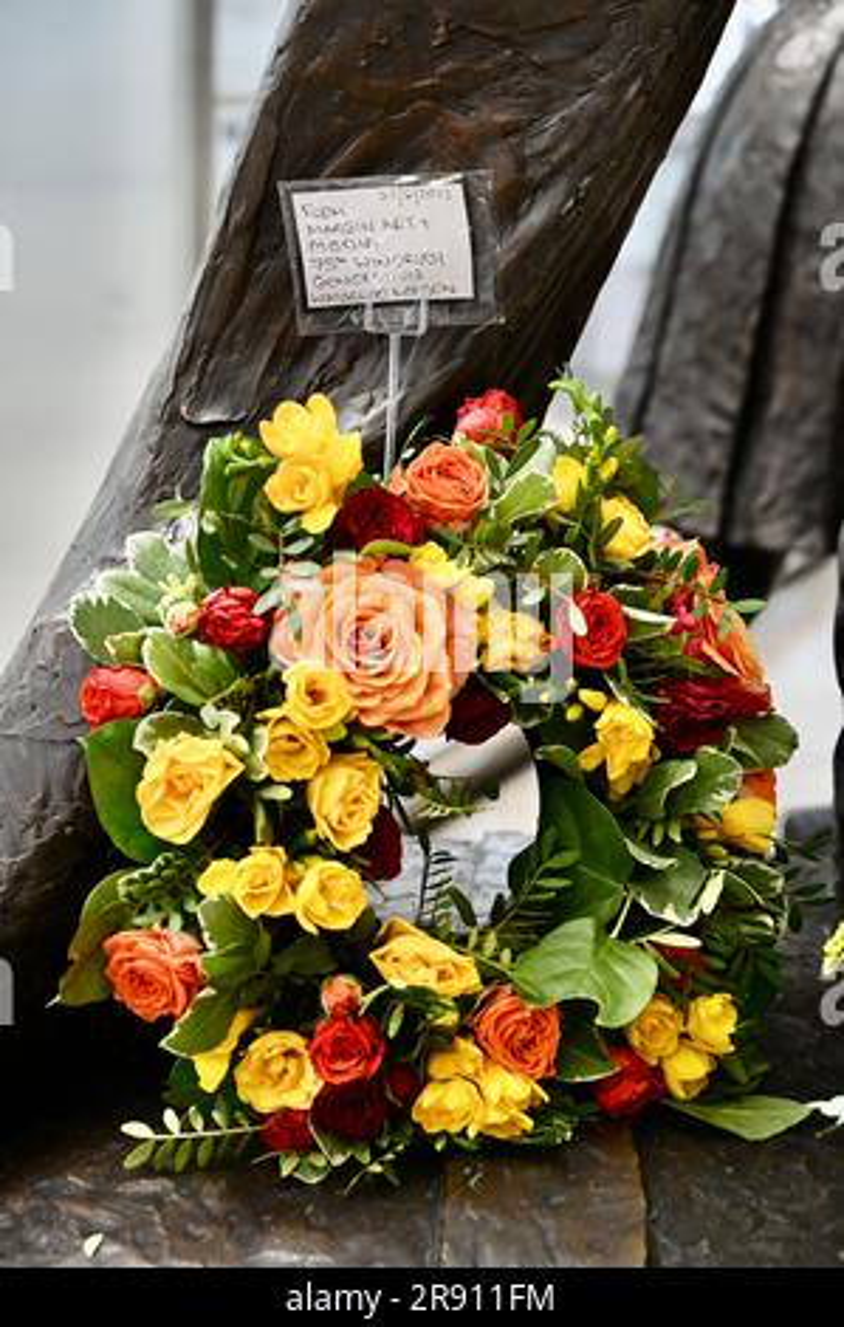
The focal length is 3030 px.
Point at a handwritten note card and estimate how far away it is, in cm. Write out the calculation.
Pixel: (385, 244)
Opposite edges: (300, 244), (469, 244)
Size in the image = 469 - 300 = 169 px
Real size: about 8.5 cm
Distance from the camera = focal length * real size / size in the image = 3030 * 8.5 / 169 = 152.4 cm
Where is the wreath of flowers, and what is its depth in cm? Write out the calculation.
Pixel: (337, 780)
Opposite edges: (320, 396), (478, 1147)
Size in the image = sqrt((478 - 320)^2 + (1147 - 396)^2) = 767 px
Real size: about 37.2 cm
Distance from the camera = focal length * real size / size in the image = 3030 * 37.2 / 767 = 147.0 cm
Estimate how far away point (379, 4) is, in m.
1.55
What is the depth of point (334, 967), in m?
1.47
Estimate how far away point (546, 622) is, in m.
1.48
